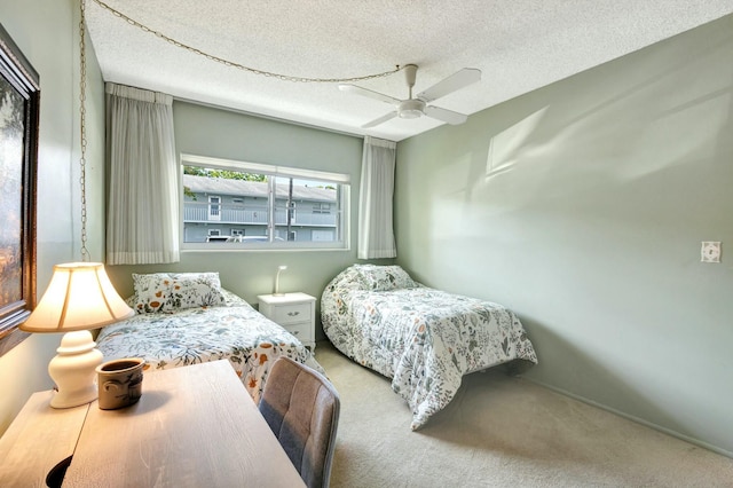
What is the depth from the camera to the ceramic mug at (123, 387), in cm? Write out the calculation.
Opposite edges: (121, 359), (120, 409)
Actual size parallel to the image plane: about 15.2 cm
Size in pixels = sqrt((121 - 120)^2 + (409 - 359)^2) = 50 px
Focal length: about 350 px
Distance = focal length * actual size / size in pixels = 350 * 15.2 / 50 = 106.4 cm
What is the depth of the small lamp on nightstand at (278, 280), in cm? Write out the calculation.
Opposite edges: (282, 265), (276, 296)
Actual size parallel to the image plane: about 33.4 cm
Size in pixels = sqrt((282 - 276)^2 + (296 - 265)^2) = 32 px
Distance = focal length * actual size / size in pixels = 350 * 33.4 / 32 = 365.3 cm
